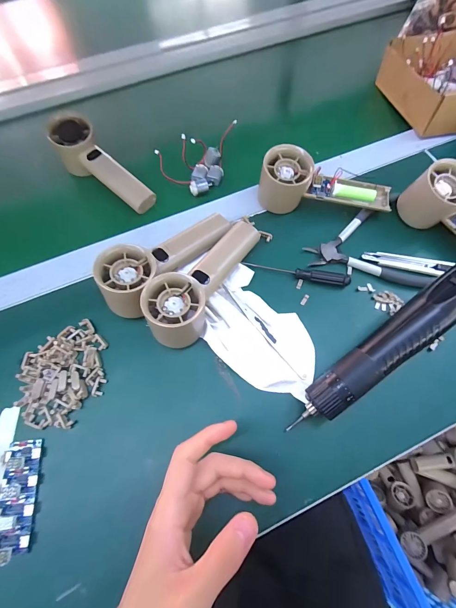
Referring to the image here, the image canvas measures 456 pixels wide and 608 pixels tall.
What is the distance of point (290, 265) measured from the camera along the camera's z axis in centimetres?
33.8

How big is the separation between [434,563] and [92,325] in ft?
3.045

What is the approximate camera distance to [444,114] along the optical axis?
0.376m

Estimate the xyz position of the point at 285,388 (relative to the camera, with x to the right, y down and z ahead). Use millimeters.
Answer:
(56, 84, 285)

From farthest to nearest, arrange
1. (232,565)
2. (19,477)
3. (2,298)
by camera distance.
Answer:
(2,298) → (19,477) → (232,565)

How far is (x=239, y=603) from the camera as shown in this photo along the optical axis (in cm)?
30.3

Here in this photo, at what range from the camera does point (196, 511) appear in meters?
0.221

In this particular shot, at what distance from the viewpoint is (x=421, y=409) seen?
276 mm

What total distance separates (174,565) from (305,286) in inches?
10.48

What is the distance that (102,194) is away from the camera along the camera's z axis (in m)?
0.469

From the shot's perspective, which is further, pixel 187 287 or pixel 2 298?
pixel 2 298

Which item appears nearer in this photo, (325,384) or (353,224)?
(325,384)

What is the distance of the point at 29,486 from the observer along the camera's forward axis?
251 millimetres

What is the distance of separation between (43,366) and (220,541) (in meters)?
0.223

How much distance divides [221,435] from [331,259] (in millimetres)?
228

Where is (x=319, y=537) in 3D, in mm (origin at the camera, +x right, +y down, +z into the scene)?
(109, 277, 342)

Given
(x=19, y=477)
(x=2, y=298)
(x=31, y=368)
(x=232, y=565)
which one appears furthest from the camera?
(x=2, y=298)

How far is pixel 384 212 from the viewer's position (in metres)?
0.359

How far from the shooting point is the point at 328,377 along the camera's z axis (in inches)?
10.31

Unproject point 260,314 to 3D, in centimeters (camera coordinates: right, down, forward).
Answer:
(3.5, 1.1, 31.0)

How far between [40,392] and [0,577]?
0.146 metres

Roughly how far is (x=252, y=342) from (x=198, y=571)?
0.590 ft

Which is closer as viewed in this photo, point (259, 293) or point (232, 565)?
point (232, 565)
